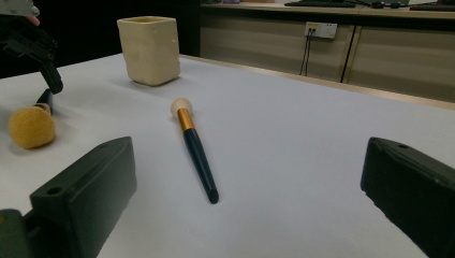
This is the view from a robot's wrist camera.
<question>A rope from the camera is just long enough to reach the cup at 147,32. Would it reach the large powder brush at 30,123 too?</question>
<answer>yes</answer>
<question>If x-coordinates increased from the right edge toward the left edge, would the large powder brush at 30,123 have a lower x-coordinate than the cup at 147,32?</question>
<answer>no</answer>
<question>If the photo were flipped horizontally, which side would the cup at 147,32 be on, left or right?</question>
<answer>right</answer>
